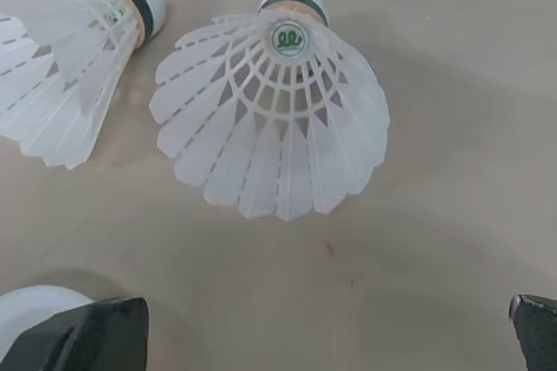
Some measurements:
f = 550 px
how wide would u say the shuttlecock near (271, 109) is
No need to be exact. About 0.07 metres.
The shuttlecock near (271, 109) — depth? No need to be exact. The camera is 0.18 metres from the shuttlecock near (271, 109).
